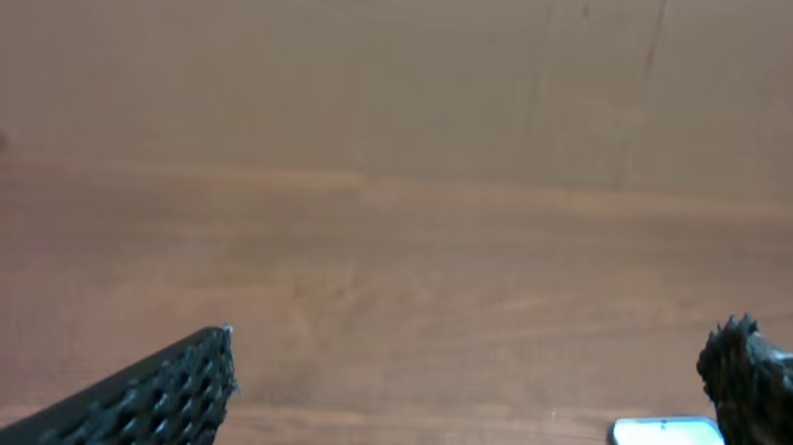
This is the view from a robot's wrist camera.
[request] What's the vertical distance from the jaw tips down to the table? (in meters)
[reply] 0.195 m
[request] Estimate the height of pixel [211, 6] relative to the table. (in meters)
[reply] 0.193 m
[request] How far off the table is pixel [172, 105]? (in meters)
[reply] 0.072 m
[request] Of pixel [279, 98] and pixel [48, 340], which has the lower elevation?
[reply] pixel [48, 340]
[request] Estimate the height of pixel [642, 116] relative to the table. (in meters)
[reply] 0.106 m
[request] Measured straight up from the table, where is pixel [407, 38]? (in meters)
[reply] 0.178 m
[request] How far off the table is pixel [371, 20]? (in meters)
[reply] 0.194 m
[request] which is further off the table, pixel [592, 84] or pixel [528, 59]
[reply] pixel [528, 59]
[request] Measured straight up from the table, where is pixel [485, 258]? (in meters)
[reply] 0.000 m
